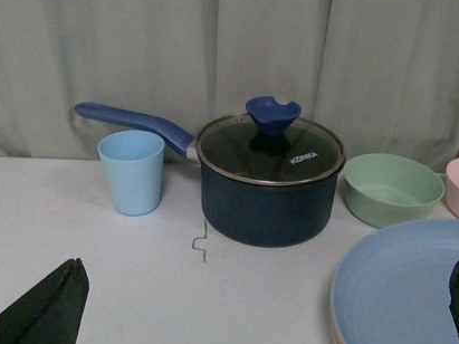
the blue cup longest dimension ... 4.0 inches
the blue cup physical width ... 2.5 inches
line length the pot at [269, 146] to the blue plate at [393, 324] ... 8.6 inches
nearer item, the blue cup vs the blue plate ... The blue plate
